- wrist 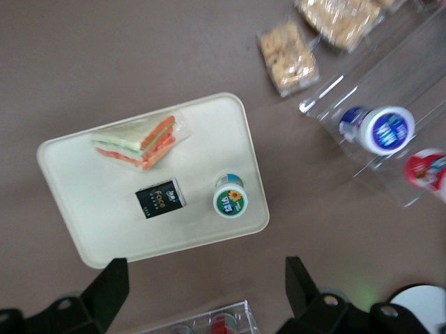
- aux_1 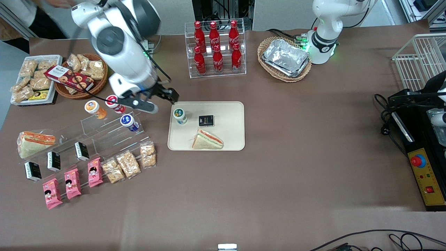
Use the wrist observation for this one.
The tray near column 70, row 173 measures 27.2 centimeters across.
